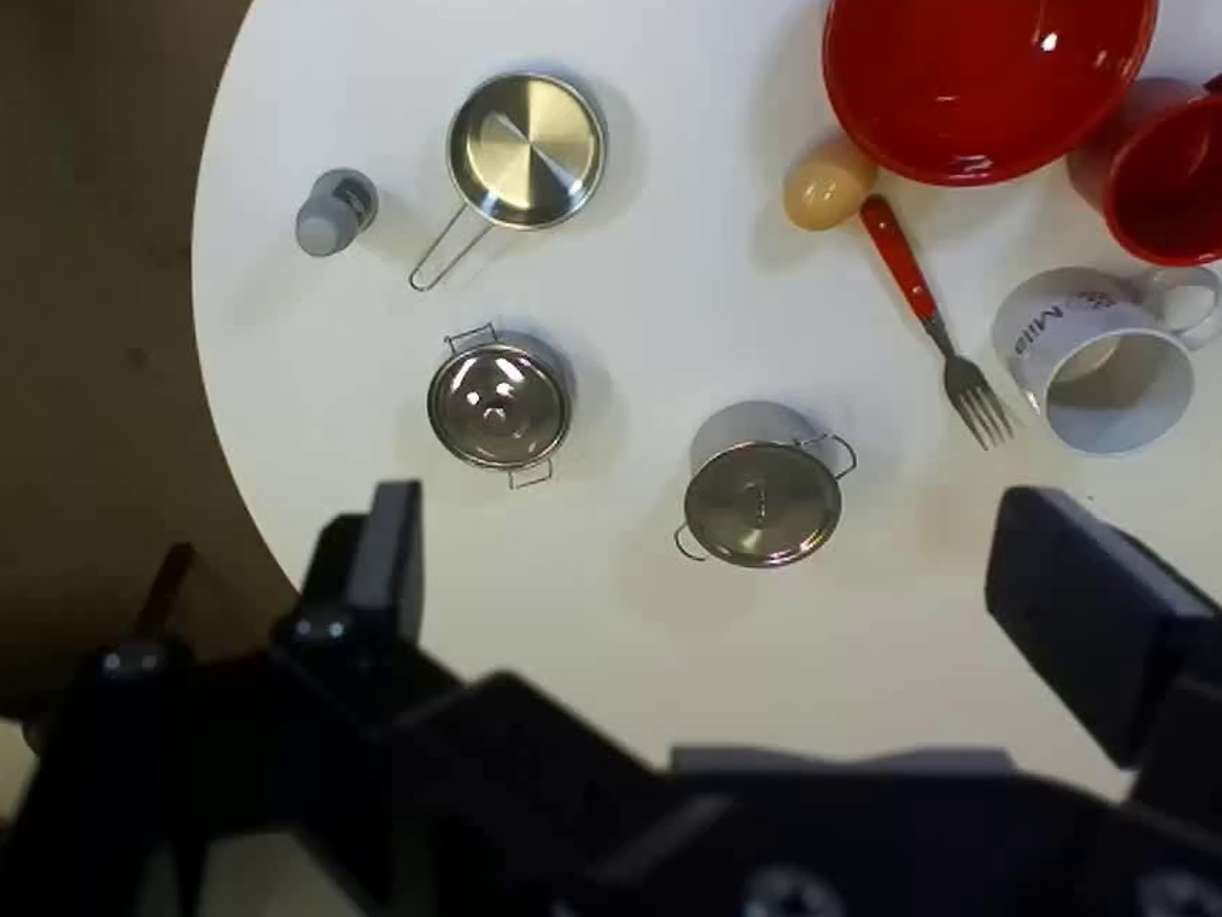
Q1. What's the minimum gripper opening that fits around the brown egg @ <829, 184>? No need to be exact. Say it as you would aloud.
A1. Five centimetres.

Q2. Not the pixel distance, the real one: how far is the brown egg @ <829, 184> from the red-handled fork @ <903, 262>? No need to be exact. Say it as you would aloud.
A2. Eight centimetres.

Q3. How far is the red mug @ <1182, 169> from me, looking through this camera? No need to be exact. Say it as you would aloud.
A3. Fifty-nine centimetres.

